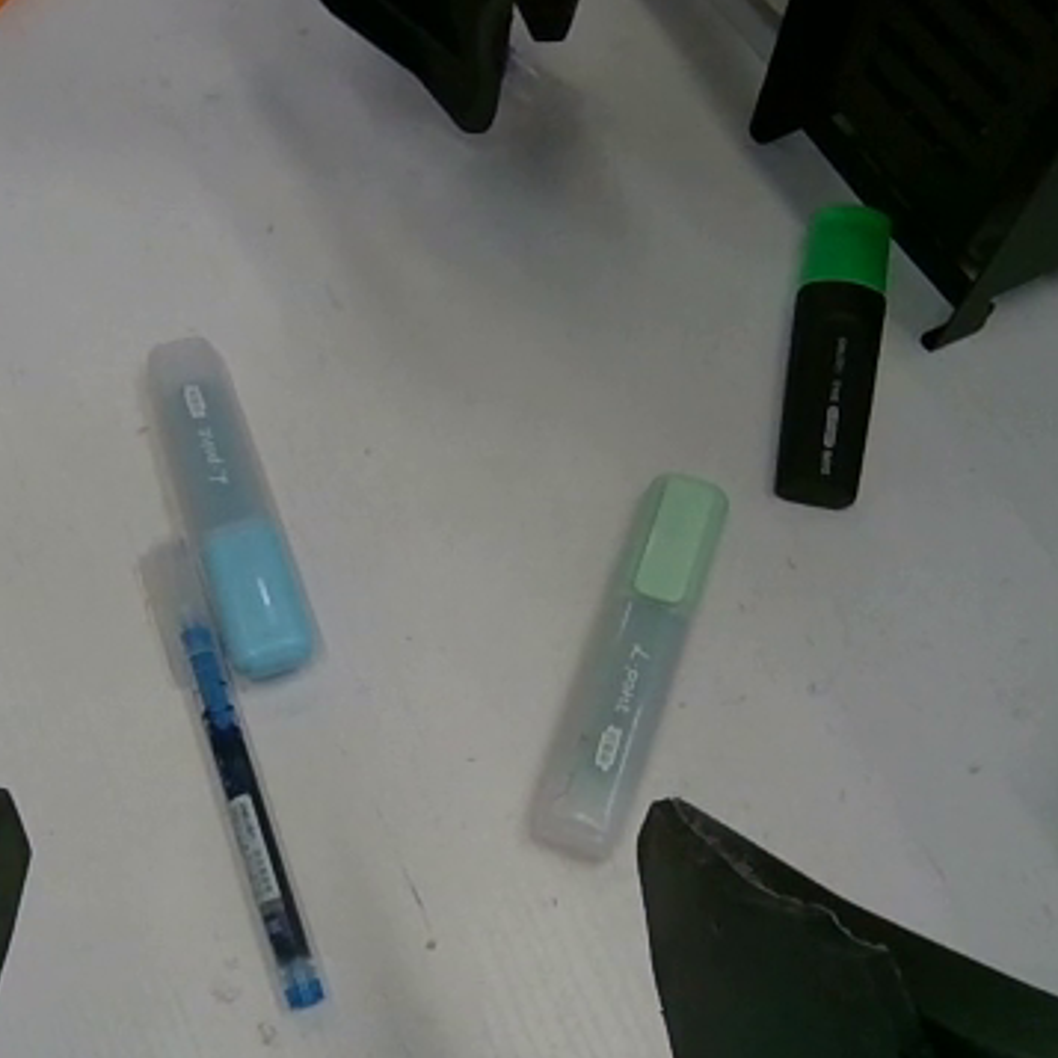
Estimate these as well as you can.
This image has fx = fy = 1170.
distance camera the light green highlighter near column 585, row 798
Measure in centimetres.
Around 31.4 cm

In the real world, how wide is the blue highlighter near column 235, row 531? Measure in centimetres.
Around 2.6 cm

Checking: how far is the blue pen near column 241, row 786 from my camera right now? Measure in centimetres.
Around 31.8 cm

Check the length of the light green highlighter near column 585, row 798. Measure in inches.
Around 4.5 in

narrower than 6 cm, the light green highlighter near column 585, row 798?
Yes

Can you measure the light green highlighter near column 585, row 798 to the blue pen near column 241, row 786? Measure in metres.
Around 0.093 m

